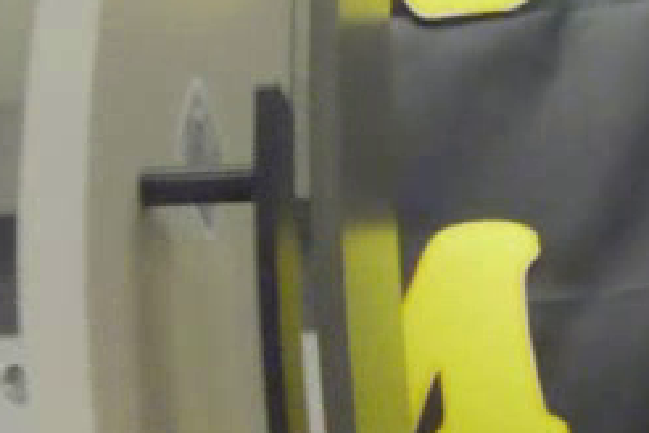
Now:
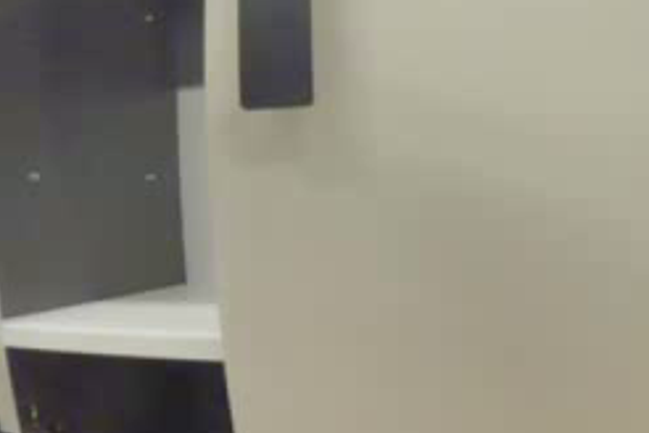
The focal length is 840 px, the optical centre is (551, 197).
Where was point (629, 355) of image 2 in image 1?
out of view
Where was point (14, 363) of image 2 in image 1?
out of view
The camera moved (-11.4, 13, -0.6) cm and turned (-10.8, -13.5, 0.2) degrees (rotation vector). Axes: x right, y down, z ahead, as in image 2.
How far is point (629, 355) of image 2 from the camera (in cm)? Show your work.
Same point in image 1: out of view, so can't triangulate
Depth by eye ≈ 39.0 cm
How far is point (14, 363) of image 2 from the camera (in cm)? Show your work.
Same point in image 1: out of view, so can't triangulate
Depth by eye ≈ 49.3 cm
